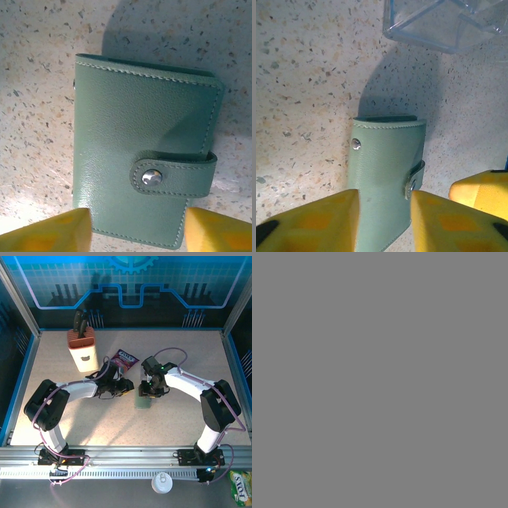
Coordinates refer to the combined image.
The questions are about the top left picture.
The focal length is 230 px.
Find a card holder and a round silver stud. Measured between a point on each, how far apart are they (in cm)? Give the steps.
Card holder: pixel (139, 137), depth ≈ 11.6 cm
Round silver stud: pixel (151, 178), depth ≈ 11.6 cm
Difference in the image plane ≈ 2.1 cm
Depth difference = 11.6 - 11.6 = 0.0 cm
Straight-line distance = √(difference in the image plane² + depth difference²) = √(2.1² + 0.0²) = 2.1 cm
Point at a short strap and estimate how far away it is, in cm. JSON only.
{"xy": [180, 176], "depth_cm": 11.6}
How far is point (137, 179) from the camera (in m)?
0.118
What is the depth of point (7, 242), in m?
0.064
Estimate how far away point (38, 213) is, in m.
0.188
